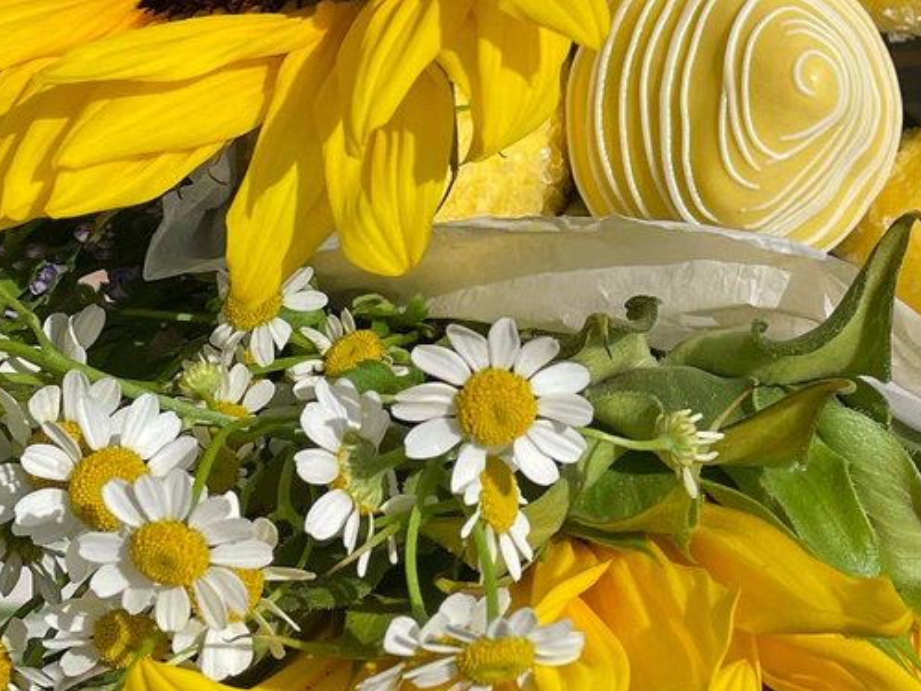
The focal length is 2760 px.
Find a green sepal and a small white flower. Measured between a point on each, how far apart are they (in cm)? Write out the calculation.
Green sepal: pixel (827, 341), depth ~ 30.8 cm
Small white flower: pixel (466, 654), depth ~ 29.0 cm
Offset across the image ~ 4.9 cm
Depth offset = 30.8 - 29.0 = 1.8 cm
Total distance = sqrt(offset across the image**2 + depth offset**2) = sqrt(4.9**2 + 1.8**2) = 5.2 cm
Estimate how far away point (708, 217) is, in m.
0.336
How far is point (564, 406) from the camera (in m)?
0.301
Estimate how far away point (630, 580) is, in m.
0.307
